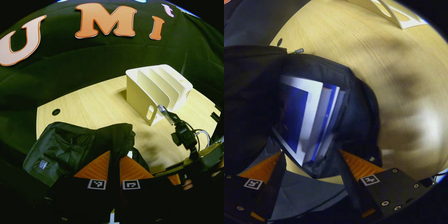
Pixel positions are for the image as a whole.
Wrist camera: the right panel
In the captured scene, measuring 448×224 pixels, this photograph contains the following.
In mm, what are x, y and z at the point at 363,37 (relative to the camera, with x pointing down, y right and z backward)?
(-155, 65, -156)

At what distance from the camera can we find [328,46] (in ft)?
0.680

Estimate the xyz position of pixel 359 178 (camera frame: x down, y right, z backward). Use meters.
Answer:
(0.062, 0.025, -0.074)

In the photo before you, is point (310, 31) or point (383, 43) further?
point (310, 31)

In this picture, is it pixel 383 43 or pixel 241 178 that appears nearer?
pixel 241 178

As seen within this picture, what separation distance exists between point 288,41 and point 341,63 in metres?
0.292

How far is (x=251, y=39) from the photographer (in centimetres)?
31.0

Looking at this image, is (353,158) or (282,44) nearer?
(353,158)

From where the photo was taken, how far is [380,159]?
6.36 inches

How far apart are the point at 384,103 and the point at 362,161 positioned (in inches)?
3.93

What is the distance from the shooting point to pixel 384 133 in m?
0.160

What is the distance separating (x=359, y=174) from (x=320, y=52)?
269 millimetres

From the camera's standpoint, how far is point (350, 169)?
0.096 metres

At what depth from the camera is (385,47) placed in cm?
13.8

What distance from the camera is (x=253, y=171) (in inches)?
2.74

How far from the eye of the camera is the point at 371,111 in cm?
16.8

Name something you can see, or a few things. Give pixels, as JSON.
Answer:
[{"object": "schoolbag", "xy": [230, 97]}]

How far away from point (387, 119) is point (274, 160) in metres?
0.169
